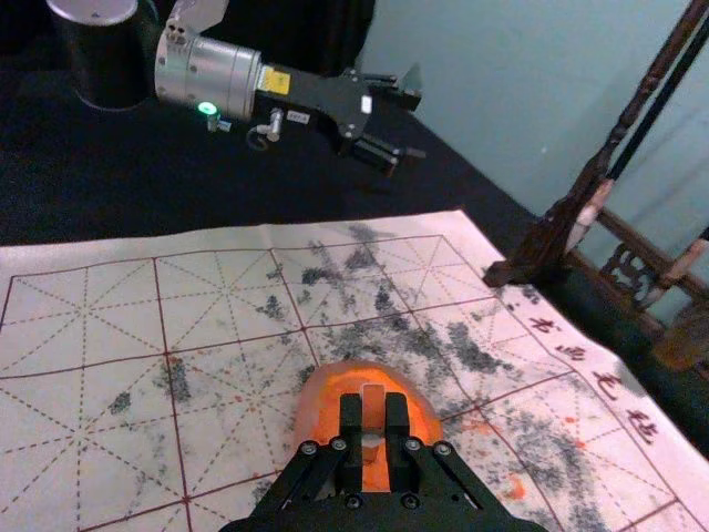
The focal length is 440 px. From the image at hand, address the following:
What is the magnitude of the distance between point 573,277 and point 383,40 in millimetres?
619

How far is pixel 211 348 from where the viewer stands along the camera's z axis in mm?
305

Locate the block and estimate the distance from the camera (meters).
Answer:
(373, 411), 0.152 meters

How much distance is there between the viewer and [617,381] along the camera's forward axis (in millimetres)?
347

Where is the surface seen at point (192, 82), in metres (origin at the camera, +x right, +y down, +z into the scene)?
(-0.124, -0.143, 0.337)

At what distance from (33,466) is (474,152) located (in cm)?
61.9

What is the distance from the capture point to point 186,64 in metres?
0.330

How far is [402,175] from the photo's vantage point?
0.577 metres

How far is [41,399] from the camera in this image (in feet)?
0.829

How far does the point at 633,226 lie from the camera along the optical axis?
0.456 meters

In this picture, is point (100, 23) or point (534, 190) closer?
point (100, 23)

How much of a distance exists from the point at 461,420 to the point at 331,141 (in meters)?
0.239

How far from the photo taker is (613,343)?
392 millimetres

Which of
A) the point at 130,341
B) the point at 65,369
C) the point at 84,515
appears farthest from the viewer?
the point at 130,341

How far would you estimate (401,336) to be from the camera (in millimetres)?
352

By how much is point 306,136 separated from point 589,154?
357 millimetres

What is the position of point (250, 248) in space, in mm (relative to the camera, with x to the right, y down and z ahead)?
(-91, -16, 395)

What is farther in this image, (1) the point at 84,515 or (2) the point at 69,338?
(2) the point at 69,338
